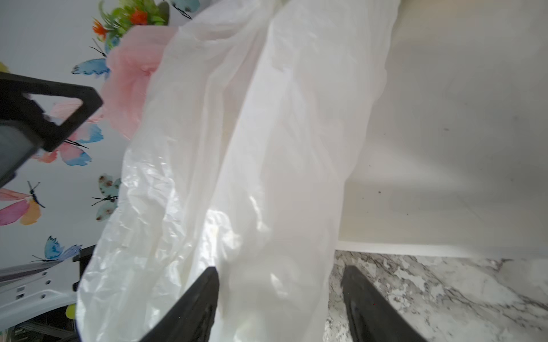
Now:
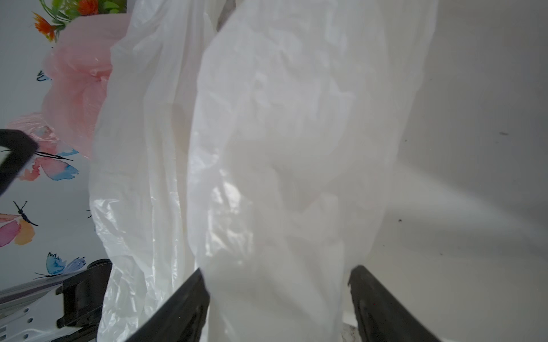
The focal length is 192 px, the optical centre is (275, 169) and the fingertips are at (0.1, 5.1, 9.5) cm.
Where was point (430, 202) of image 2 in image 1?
[394, 175]
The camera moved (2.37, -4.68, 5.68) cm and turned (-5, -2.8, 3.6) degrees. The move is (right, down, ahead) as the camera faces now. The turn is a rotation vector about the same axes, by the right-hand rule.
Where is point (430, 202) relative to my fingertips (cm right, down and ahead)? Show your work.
Same point in image 1: (394, 175)
Lens distortion: small
With the camera's turn undone = (394, 175) rotated by (5, 2.8, -3.6) degrees = (407, 150)
Shift in y = 150 − 202 = -52 px
Pixels from centre = 150 − 169 = -19 px
Depth = (focal length × move down − pixels from centre × move ahead) ÷ shift = (192 × (-4.68) − (-19) × 5.68) ÷ (-52) = (-898.56 − (-107.92)) ÷ (-52) = -790.64 ÷ (-52) = 15.2 cm
Right of the camera ≈ 12.3 cm
Down from the camera ≈ 2.4 cm
Offset = (right, down, depth) − fingertips = (12.3, 2.4, 15.2) − (0.1, 5.1, 9.5) = (12.2, -2.7, 5.7) cm
Is that point where the fingertips would close? no
